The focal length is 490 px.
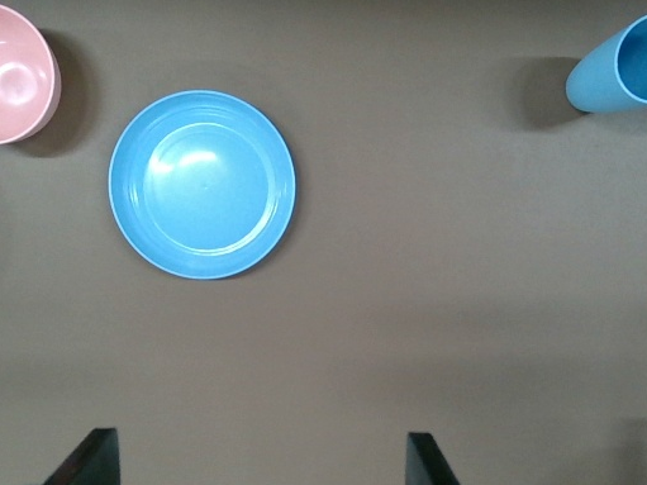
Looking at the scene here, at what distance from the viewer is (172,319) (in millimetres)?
550

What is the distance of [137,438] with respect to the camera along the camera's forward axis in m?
0.56

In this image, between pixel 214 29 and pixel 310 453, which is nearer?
pixel 214 29

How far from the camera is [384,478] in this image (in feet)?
1.89

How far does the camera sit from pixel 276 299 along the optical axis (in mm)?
555

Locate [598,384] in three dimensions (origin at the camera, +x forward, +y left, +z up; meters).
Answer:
(0.581, -0.323, -0.167)

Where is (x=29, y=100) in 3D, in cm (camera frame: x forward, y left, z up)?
(51.4, 31.6, 15.2)

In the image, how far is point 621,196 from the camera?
56.6 cm

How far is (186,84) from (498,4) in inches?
13.64

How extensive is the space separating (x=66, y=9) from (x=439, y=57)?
0.41 m

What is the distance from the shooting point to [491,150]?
555 mm

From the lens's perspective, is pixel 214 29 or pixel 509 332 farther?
pixel 509 332

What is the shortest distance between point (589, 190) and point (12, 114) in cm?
64.0

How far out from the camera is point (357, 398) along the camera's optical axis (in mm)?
568

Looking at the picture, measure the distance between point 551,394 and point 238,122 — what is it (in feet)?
1.56

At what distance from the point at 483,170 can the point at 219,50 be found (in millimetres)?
317

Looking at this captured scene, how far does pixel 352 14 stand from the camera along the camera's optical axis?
21.15 inches

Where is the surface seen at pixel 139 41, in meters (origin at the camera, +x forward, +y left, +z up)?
(0.528, 0.199, 0.217)

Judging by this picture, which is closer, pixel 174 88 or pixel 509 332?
pixel 174 88

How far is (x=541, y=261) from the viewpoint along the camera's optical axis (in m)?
0.57

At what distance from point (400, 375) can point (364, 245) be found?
6.24 inches
